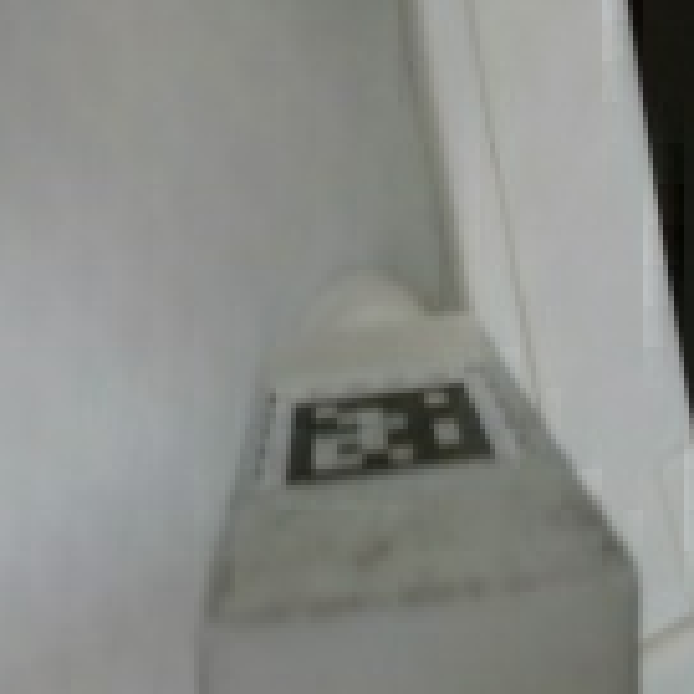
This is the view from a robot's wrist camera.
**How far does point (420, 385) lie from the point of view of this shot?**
About 93 mm.

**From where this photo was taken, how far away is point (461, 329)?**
Point (461, 329) sits about 112 mm away.

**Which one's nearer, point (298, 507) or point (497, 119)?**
I'd say point (298, 507).

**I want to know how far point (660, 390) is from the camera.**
Its depth is about 117 mm.

